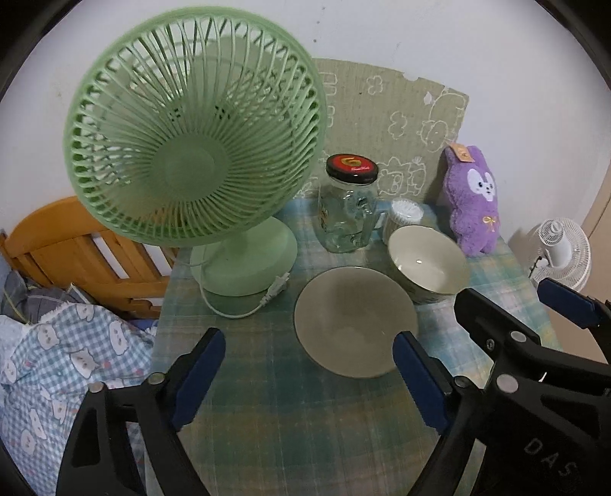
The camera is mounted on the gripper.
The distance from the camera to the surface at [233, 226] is 19 cm.
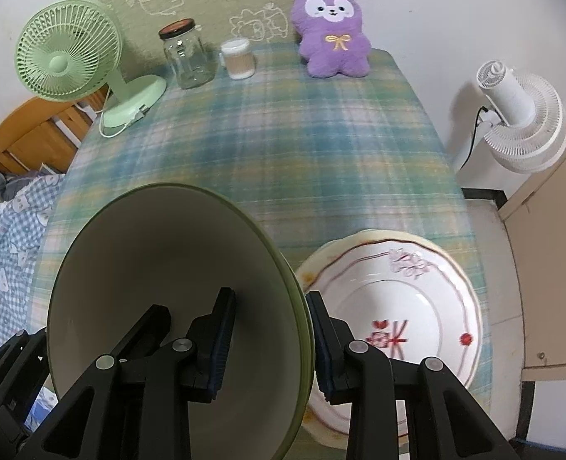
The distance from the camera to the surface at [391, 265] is 22 cm.
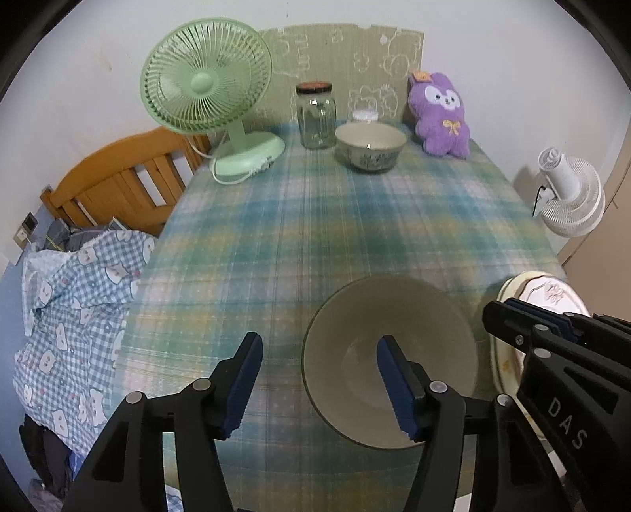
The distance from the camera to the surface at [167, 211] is 74 cm.
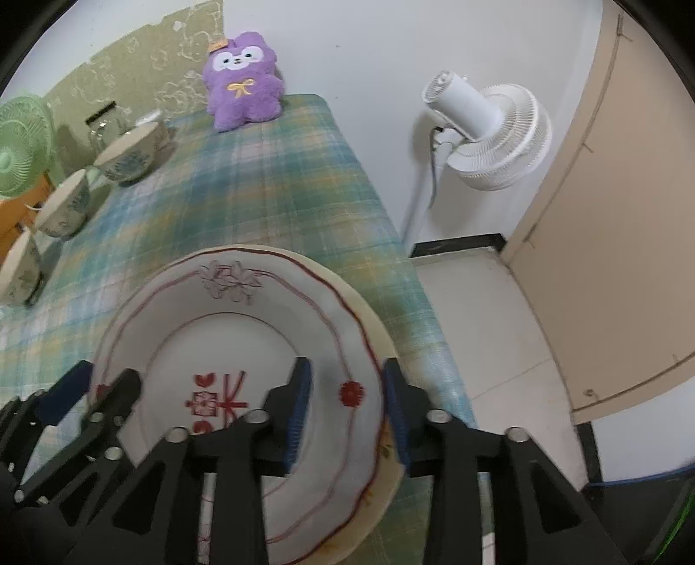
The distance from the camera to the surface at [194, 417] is 12 cm.
